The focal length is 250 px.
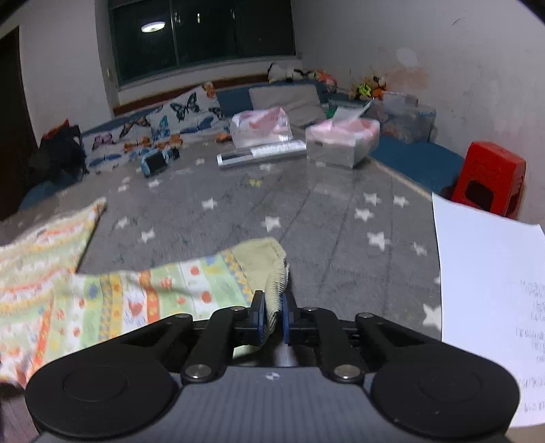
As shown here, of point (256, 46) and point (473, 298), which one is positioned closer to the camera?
point (473, 298)

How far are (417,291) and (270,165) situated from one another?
295mm

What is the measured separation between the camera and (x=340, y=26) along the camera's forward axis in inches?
64.50

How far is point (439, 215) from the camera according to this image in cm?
24.1

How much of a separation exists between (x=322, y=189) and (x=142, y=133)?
175.8 cm

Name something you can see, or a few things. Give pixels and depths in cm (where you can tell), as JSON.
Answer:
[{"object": "white flat box", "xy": [259, 153], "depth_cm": 40.5}, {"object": "red stool", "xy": [491, 177]}, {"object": "blue toy", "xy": [155, 164], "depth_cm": 42.1}]

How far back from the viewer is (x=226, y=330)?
0.260 ft

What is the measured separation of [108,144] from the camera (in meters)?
1.493

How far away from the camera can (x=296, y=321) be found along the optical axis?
9.7 cm

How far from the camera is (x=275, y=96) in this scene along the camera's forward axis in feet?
5.986

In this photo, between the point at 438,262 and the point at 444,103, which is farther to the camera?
the point at 444,103

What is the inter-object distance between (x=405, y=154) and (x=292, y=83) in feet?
4.065

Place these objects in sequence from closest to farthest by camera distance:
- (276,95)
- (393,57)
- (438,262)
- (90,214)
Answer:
(438,262)
(90,214)
(393,57)
(276,95)

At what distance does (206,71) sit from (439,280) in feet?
8.758

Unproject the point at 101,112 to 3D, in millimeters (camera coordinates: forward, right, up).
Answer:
(1546, -1397, 1011)

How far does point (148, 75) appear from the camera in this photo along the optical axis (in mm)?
2016

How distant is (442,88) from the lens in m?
1.118

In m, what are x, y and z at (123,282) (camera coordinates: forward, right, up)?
(0.201, -0.136, -0.043)
